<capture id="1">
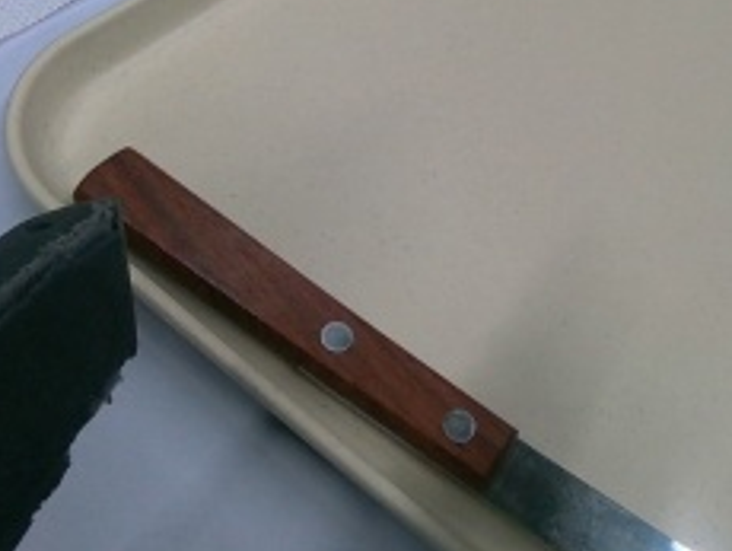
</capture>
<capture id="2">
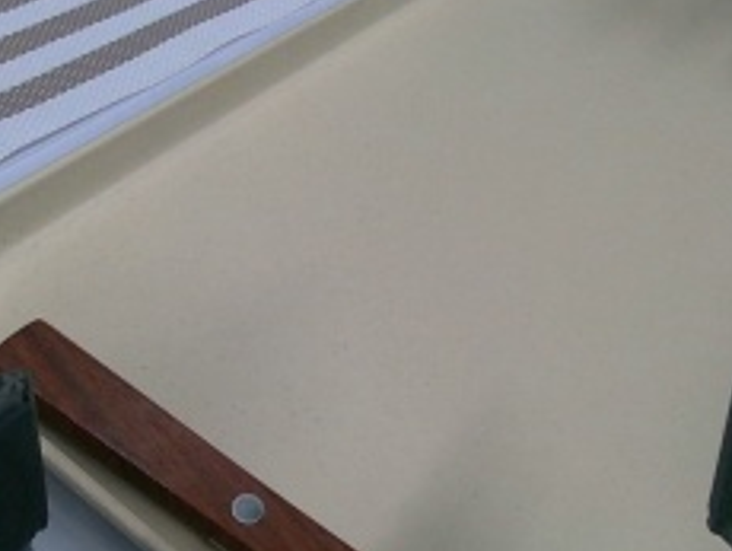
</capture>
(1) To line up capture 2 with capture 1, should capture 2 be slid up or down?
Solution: up
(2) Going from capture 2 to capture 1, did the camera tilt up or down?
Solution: down
